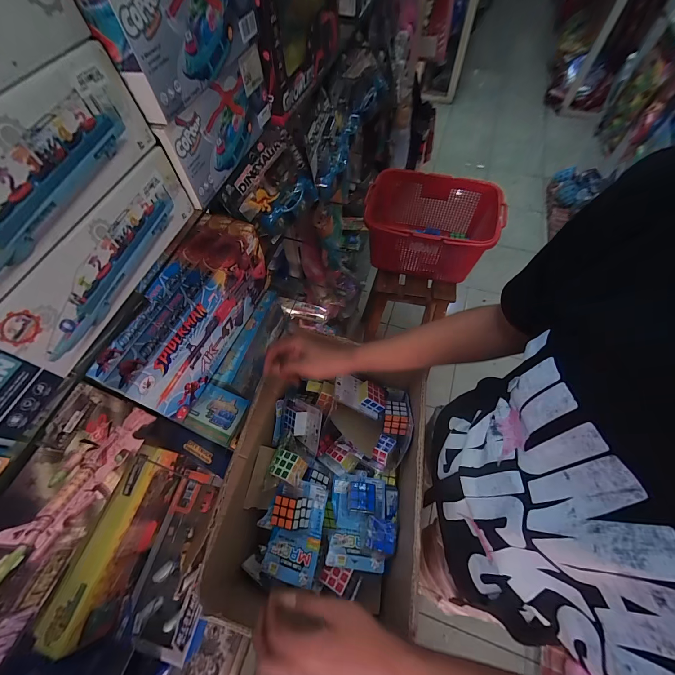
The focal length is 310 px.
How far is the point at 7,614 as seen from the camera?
1.512 ft

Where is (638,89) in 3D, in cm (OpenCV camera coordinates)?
(135.5, -111.6, 142.7)

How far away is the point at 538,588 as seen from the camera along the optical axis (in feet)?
1.019

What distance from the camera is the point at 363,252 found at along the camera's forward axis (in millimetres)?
1828

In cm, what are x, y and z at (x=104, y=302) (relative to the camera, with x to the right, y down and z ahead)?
(-22.4, -3.4, 29.8)

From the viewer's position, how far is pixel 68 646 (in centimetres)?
55.1

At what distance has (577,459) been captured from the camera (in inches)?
9.91

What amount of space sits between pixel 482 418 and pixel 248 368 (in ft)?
1.957

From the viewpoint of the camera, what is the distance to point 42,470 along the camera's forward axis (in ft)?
1.507

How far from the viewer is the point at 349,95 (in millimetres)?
866

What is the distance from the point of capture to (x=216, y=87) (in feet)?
1.164

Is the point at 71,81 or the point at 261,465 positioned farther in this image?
the point at 261,465

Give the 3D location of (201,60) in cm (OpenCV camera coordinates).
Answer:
(-13.8, -28.1, 31.7)

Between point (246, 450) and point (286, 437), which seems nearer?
point (246, 450)

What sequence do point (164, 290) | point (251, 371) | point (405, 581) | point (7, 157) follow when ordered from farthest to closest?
point (251, 371) → point (164, 290) → point (405, 581) → point (7, 157)

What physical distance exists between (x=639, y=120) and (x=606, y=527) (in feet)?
6.185

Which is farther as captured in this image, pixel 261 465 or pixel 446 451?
pixel 261 465

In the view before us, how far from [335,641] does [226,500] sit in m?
0.250

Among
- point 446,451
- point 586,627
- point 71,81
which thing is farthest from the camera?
point 446,451

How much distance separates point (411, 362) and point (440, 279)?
626 millimetres

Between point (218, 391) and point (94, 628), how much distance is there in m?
0.523

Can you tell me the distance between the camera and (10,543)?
1.438 ft

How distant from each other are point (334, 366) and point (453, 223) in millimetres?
894
